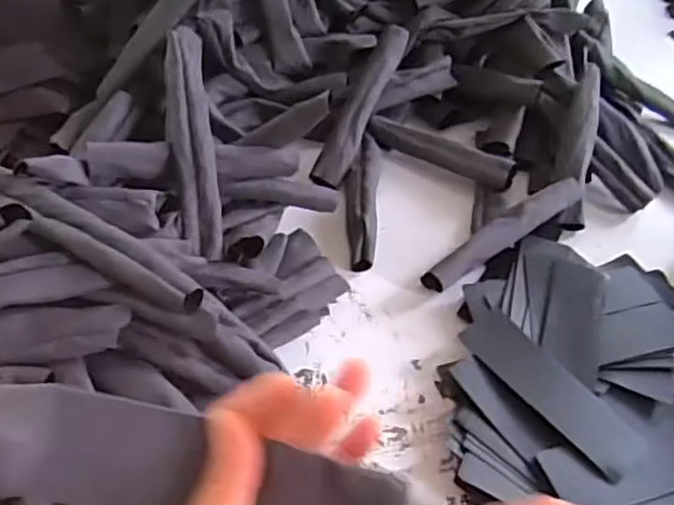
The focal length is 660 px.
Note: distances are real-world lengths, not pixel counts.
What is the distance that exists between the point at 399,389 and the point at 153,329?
19.5 centimetres

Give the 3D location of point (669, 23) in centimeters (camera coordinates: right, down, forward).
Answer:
(50.5, -34.9, 101.0)

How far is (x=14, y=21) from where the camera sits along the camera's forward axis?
2.283ft

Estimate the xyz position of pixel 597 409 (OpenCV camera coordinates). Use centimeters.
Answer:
(19.6, 11.9, 50.6)

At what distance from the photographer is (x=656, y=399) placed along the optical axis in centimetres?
52.1

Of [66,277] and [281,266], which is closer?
[66,277]

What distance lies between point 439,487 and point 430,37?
1.648ft

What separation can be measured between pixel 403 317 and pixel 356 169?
0.178 metres

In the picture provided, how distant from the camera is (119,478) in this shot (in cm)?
27.4

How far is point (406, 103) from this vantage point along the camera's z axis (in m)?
0.749

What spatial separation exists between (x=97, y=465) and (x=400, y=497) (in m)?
0.127

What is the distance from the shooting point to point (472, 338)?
526 mm

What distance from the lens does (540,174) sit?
70.0 centimetres

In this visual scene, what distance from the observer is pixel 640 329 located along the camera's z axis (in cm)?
55.8

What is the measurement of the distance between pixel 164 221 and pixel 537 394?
31.0 centimetres

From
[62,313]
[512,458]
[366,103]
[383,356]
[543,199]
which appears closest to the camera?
[62,313]

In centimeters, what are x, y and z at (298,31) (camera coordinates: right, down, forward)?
(-4.3, -24.5, 72.2)

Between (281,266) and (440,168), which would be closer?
(281,266)

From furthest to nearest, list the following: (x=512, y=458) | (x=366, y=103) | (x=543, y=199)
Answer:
(x=366, y=103), (x=543, y=199), (x=512, y=458)

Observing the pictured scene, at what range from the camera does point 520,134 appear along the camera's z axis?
0.720 m

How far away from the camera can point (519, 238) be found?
0.611m

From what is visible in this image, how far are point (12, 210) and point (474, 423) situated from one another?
1.155 ft

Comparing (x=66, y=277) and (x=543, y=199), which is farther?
(x=543, y=199)
